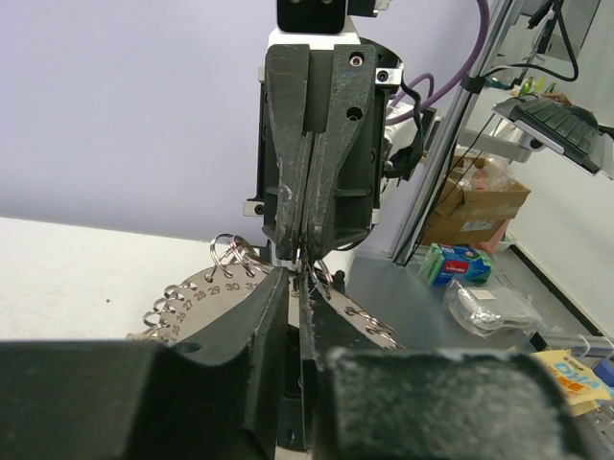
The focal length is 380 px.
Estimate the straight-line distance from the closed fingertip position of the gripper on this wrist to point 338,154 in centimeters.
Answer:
6.4

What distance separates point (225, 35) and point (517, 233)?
2.847m

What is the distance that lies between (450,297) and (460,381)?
0.785 m

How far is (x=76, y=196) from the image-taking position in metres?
0.750

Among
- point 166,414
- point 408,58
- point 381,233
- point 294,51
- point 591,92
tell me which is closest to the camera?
point 166,414

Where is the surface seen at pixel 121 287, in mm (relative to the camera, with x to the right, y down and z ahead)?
(-302, 89, 617)

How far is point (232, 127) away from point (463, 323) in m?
0.566

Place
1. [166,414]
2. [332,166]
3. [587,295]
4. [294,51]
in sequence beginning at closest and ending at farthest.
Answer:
[166,414], [332,166], [294,51], [587,295]

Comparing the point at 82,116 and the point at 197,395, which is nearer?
the point at 197,395

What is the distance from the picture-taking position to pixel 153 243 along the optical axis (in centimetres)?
73.1

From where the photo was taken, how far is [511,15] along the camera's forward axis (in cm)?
60.0

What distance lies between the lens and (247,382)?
0.067 m

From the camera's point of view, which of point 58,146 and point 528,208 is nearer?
point 58,146

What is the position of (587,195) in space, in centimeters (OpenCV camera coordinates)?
(175.8, -23.8, 231.9)

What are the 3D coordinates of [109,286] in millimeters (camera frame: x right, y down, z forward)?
(-320, 85, 616)

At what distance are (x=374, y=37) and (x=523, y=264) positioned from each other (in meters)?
2.626

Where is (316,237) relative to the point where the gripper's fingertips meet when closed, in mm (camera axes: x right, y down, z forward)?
(10, -16, 11)

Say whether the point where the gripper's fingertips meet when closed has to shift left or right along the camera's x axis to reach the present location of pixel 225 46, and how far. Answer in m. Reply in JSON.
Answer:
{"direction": "left", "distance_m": 0.127}

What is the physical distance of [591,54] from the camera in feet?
8.229

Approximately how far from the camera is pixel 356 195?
202mm

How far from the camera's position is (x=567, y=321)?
2249 mm

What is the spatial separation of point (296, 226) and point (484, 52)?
0.644 m

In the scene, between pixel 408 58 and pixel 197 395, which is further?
pixel 408 58

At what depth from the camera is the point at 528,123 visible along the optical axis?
1.820 ft

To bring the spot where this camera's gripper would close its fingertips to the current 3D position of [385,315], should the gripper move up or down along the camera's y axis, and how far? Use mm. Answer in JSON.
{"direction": "down", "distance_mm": 135}

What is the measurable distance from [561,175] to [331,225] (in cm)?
293.2

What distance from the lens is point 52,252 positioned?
25.58 inches
